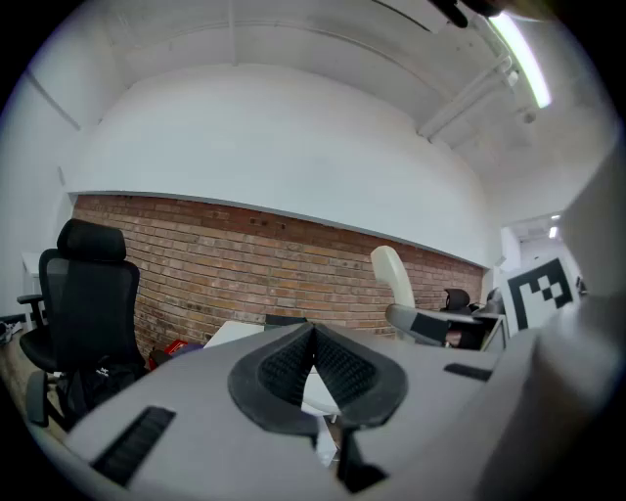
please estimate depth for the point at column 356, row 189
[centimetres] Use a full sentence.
From where the picture was taken, the point at column 356, row 189 is about 90.6 cm away.
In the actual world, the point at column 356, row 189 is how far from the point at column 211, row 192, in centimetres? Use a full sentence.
As the crow flies, the point at column 356, row 189 to the point at column 211, row 192 is 88.1 cm.
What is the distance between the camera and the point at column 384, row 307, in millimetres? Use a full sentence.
Along the camera's viewing axis, the point at column 384, row 307 is 1037 mm out.
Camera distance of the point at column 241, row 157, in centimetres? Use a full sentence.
The estimated depth of the point at column 241, row 157 from the camera is 75.4 cm.
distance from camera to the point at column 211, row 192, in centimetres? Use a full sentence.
From the lens, the point at column 211, row 192 is about 70.3 cm away.
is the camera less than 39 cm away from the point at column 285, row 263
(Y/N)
N
